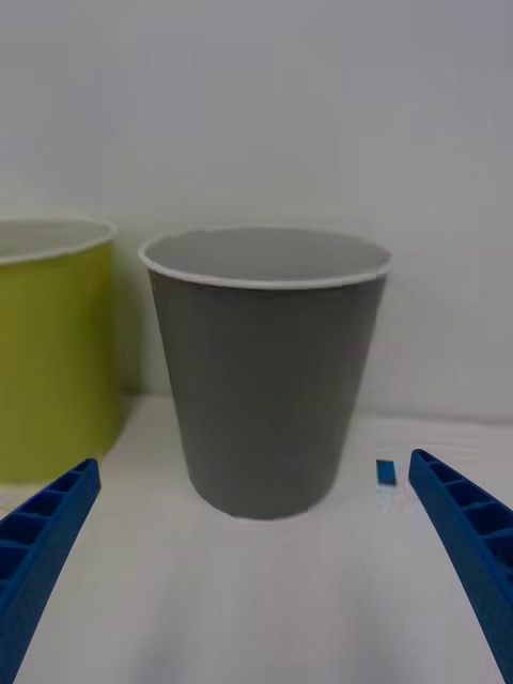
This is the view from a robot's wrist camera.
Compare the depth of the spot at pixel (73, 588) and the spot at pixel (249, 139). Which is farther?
the spot at pixel (249, 139)
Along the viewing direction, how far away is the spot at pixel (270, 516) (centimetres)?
about 38.1 cm
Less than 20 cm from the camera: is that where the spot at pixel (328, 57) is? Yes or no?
no
